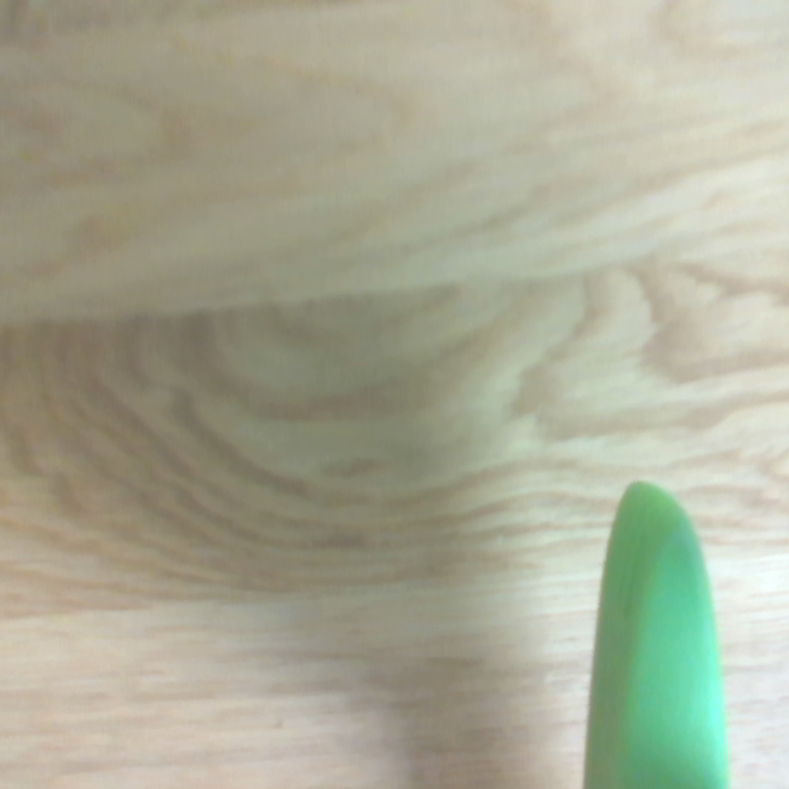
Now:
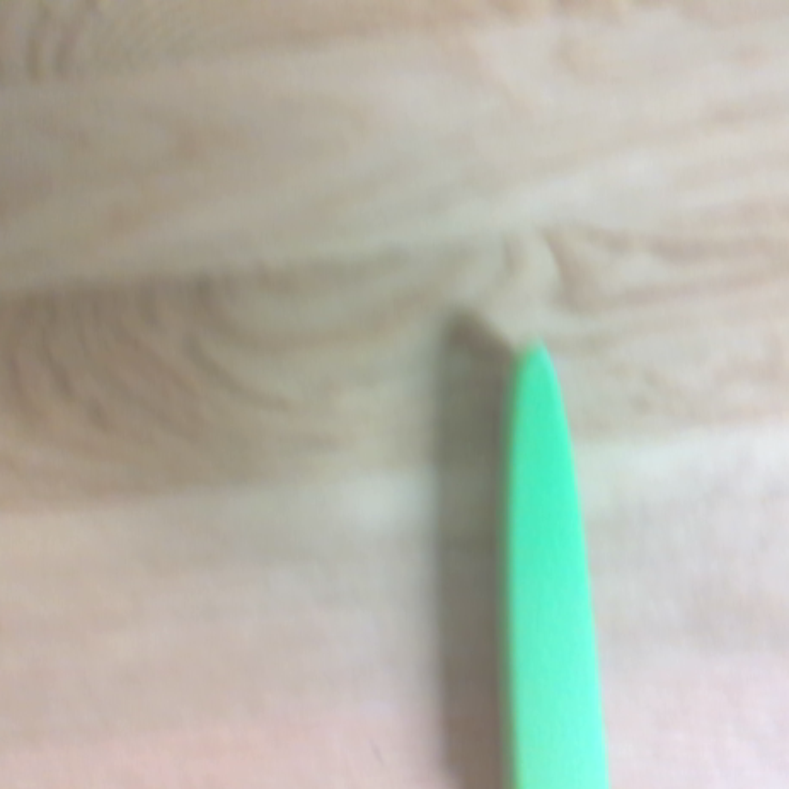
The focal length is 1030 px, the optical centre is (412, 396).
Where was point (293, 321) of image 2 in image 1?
[314, 378]
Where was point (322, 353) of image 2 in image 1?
[350, 421]
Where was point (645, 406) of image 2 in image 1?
[759, 500]
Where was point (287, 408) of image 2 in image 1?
[303, 489]
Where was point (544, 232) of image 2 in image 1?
[637, 272]
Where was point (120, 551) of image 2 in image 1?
[89, 666]
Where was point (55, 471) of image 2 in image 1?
[9, 562]
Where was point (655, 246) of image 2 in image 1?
[779, 293]
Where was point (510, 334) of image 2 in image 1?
[589, 403]
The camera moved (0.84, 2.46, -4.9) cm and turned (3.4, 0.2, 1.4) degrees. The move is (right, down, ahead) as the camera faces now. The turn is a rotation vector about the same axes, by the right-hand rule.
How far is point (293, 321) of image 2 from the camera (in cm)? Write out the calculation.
Match in image 1: (314, 378)
Lens distortion: small
Without the rotation = (314, 378) rotated by (-3.4, -0.2, -1.4) degrees = (311, 442)
Shift in y = 442 - 321 = 121 px
Pixels from centre = 442 - 396 = 46 px
Depth = (focal length · move down - pixels from centre · move ahead) / shift = (1030 · 2.46 - 46 · (-4.9)) / 121 = (2533.8 - (-225.4)) / 121 = 2759.2 / 121 = 22.8 cm
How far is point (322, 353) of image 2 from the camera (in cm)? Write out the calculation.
Match in image 1: (350, 421)
Lens distortion: small
Without the rotation = (350, 421) rotated by (-3.4, -0.2, -1.4) degrees = (348, 484)
Shift in y = 484 - 353 = 131 px
Pixels from centre = 484 - 396 = 88 px
Depth = (focal length · move down - pixels from centre · move ahead) / shift = (1030 · 2.46 - 88 · (-4.9)) / 131 = (2533.8 - (-431.2)) / 131 = 2965 / 131 = 22.6 cm
